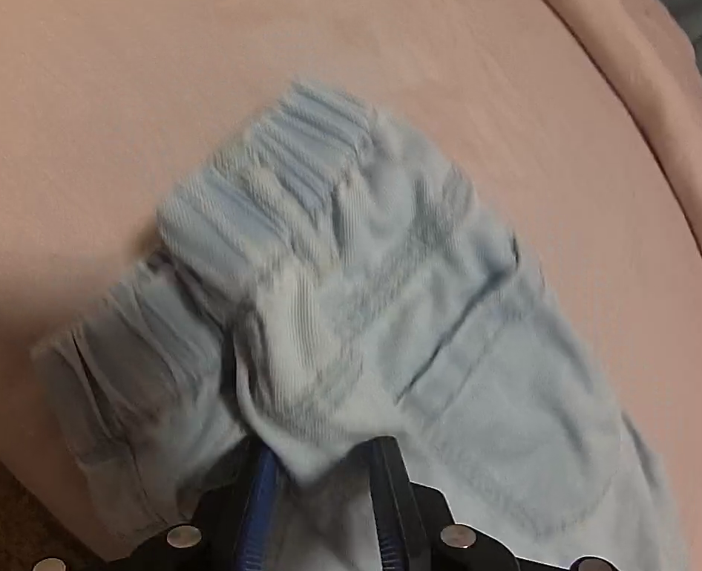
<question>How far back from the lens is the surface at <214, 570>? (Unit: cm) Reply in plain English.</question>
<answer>From the lens, the surface at <214, 570> is about 6.4cm away.</answer>
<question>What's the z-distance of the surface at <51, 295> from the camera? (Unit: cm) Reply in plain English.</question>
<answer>Seen from the camera, the surface at <51, 295> lies at a depth of 10.5cm.</answer>
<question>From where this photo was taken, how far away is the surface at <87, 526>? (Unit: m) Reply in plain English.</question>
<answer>Measured from the camera, the surface at <87, 526> is 0.092m away.</answer>
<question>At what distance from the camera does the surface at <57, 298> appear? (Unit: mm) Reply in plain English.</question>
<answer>The camera sees the surface at <57, 298> at a depth of 106mm.</answer>
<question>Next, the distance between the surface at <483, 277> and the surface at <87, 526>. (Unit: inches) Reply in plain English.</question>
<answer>The 3D distance between the surface at <483, 277> and the surface at <87, 526> comes to 6.2in.</answer>
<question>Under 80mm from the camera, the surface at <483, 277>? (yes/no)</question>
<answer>no</answer>
